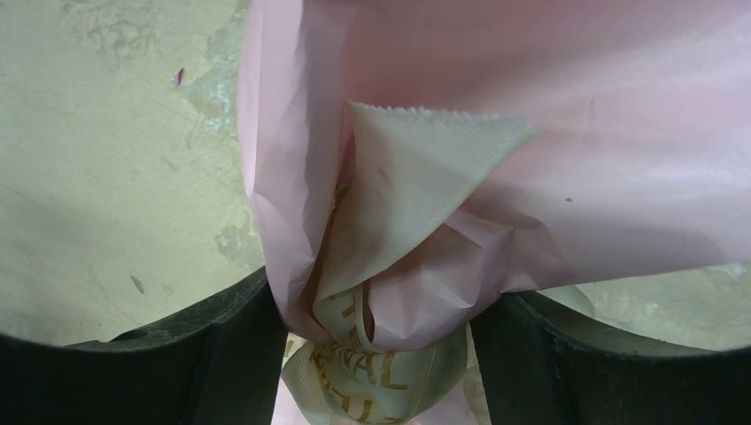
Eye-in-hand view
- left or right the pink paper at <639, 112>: right
